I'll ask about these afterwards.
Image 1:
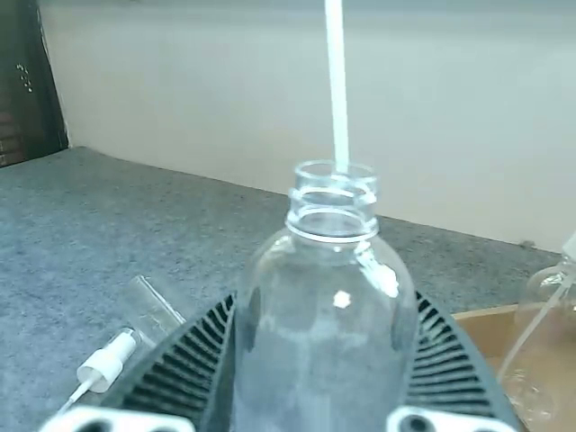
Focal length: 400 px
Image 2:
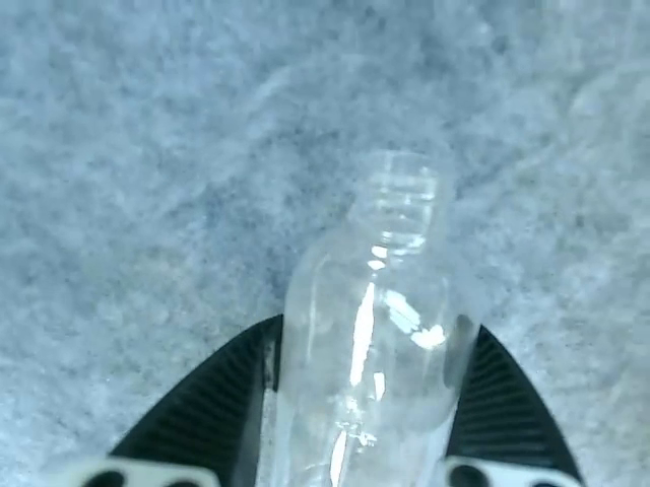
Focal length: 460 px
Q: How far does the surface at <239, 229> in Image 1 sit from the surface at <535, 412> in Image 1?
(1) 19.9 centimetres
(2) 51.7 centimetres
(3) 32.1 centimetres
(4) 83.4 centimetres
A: 3
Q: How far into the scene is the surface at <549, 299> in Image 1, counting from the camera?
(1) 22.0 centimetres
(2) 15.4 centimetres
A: 1
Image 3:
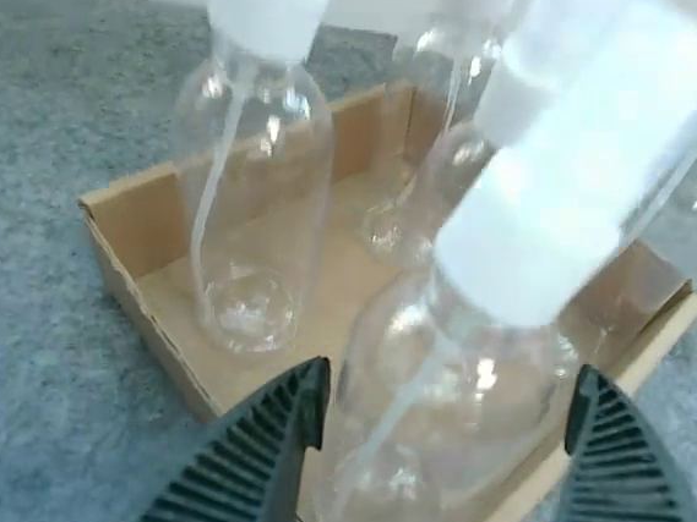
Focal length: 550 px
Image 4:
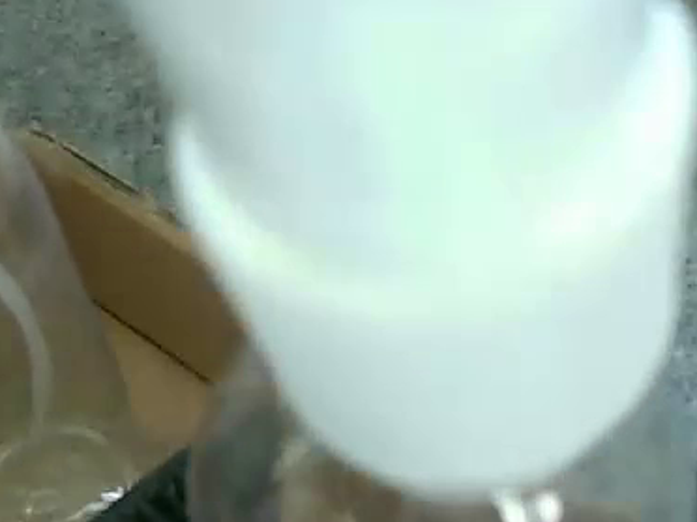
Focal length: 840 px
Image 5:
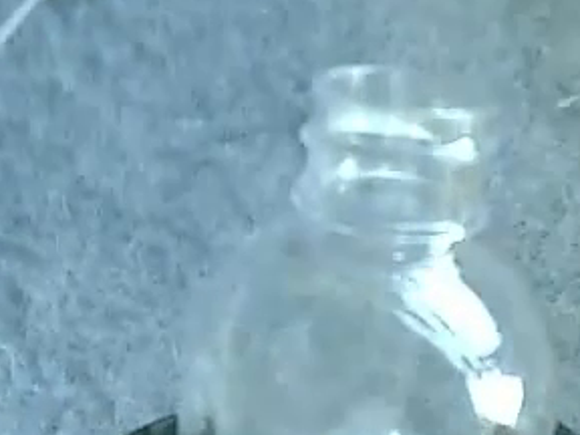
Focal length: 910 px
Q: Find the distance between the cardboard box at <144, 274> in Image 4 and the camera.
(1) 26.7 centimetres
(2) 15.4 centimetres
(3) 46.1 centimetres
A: 2
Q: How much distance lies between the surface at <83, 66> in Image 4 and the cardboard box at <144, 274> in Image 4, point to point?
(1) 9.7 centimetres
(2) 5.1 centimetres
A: 1
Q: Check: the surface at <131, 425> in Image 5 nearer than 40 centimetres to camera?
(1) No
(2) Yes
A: 2
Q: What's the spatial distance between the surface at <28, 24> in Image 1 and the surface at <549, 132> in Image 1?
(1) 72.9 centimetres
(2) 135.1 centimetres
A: 1
